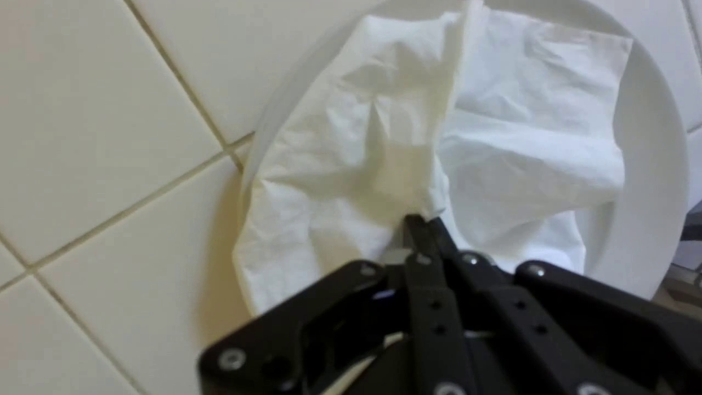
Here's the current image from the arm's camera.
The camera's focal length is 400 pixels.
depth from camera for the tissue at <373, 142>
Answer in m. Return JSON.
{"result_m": 0.168}
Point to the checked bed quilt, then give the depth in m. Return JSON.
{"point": null, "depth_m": null}
